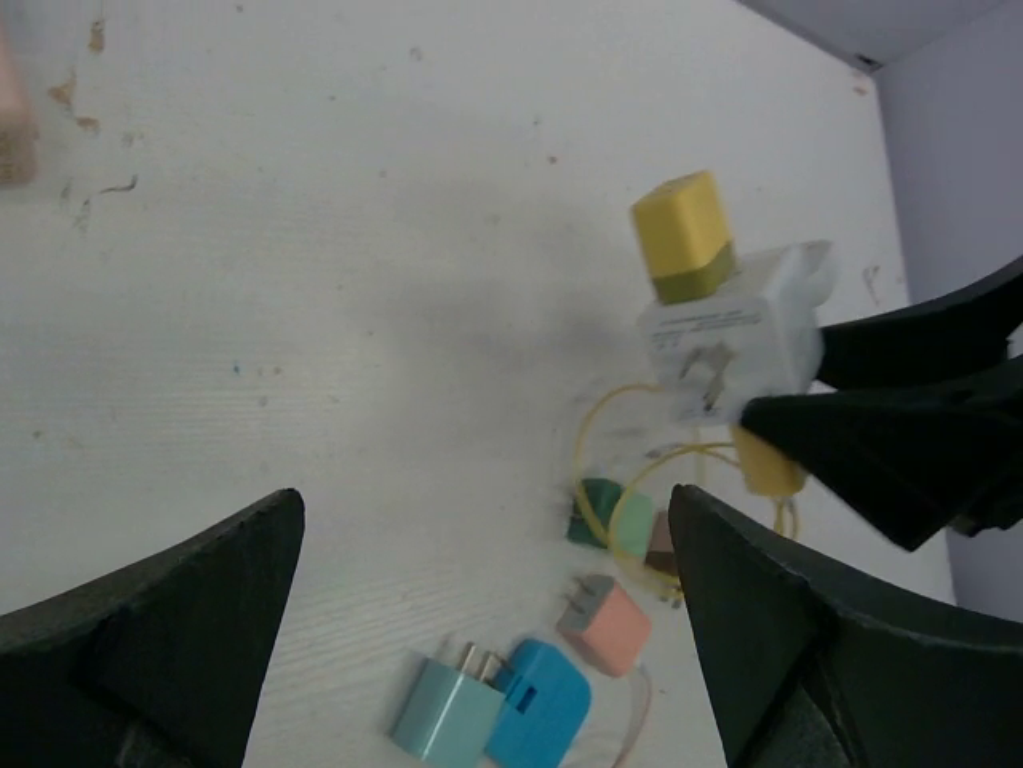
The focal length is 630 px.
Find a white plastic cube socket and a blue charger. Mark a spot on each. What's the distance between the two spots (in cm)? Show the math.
White plastic cube socket: at (737, 344), depth ≈ 25.2 cm
Blue charger: at (545, 688), depth ≈ 34.3 cm
Difference across the image ≈ 19.8 cm
Depth difference = 34.3 - 25.2 = 9.1 cm
Total distance = sqrt(difference across the image^2 + depth difference^2) = sqrt(19.8^2 + 9.1^2) = 21.8 cm
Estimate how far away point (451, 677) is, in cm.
30.3
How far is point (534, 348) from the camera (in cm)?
38.9
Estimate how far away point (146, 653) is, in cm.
8.5
